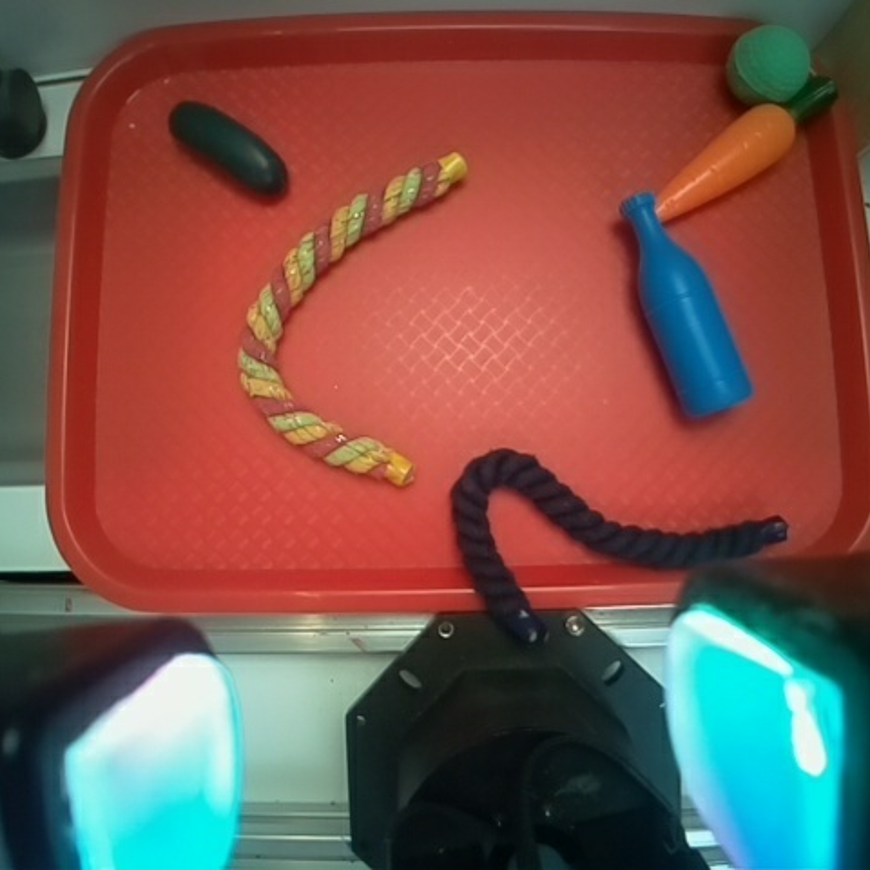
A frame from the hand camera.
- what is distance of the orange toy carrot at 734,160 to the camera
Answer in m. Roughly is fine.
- 0.28 m
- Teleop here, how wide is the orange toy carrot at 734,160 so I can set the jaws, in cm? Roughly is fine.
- 3 cm
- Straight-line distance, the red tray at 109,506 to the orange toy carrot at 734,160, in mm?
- 337 mm
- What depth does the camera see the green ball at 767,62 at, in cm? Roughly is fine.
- 27 cm
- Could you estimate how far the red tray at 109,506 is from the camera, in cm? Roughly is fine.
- 27 cm
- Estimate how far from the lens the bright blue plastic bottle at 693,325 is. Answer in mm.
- 258 mm
